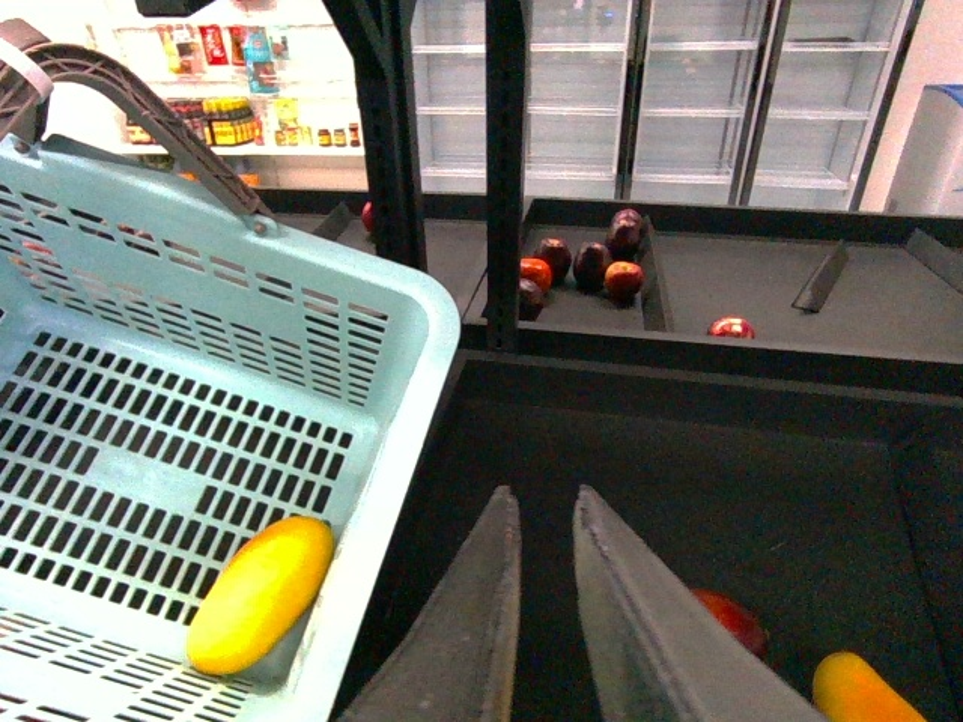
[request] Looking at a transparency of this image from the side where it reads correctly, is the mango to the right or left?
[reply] Left
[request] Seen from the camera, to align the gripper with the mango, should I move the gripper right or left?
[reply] Left
